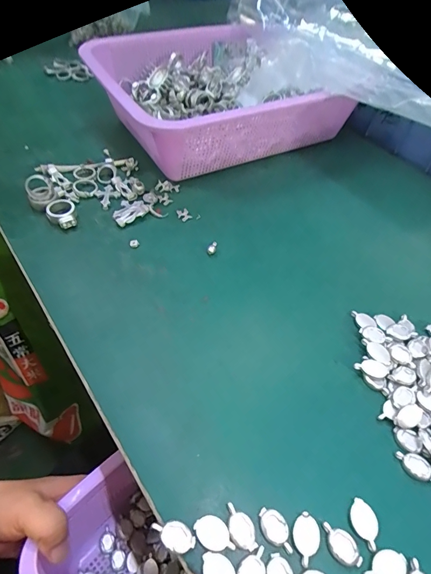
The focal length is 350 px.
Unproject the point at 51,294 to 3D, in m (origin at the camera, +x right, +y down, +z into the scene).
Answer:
(-0.132, 0.006, 0.285)

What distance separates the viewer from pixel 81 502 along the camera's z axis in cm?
29.5

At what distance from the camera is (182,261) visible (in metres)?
0.318

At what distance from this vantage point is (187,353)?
0.262 m

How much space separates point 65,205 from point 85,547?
31.6 centimetres

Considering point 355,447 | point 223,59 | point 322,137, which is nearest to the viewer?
point 355,447

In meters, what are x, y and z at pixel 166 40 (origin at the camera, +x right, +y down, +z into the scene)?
(-0.061, -0.303, 0.435)

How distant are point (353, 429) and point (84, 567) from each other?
0.886ft

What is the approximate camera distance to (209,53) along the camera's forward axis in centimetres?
47.7

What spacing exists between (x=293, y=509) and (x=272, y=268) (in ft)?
0.593

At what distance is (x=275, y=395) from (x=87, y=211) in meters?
0.245

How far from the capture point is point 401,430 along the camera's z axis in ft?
0.754

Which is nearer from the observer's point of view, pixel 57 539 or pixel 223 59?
pixel 57 539

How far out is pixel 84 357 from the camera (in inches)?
9.99

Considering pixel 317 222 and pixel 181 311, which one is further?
pixel 317 222

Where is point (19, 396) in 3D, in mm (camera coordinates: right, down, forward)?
(-380, 211, 683)

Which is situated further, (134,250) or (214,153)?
(214,153)

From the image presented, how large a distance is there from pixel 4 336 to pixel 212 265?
371mm

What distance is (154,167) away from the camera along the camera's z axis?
390 mm

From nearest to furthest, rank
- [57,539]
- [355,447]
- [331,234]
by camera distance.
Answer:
1. [355,447]
2. [57,539]
3. [331,234]

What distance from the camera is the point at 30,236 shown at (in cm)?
31.9

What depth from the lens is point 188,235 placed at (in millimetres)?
337

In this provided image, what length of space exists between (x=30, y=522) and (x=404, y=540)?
0.252m
